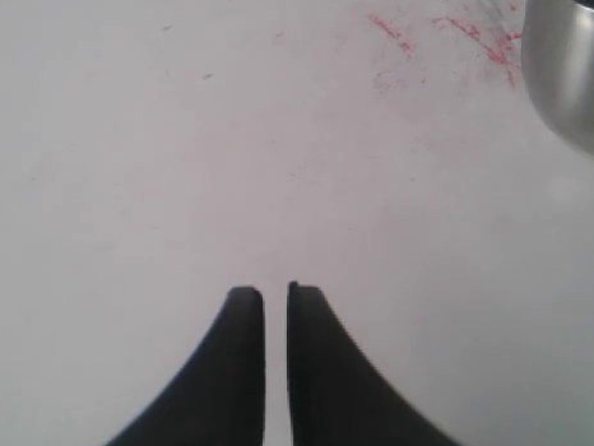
Less than 70 cm from the camera: is that where the spot at 356,272 is?

yes

Estimate how far the spot at 513,333 lies from the spot at 103,1 in the physical scene. I need it in centimeters.

39.4 cm

the spot at 411,5 vs the spot at 103,1, which is further away

the spot at 103,1

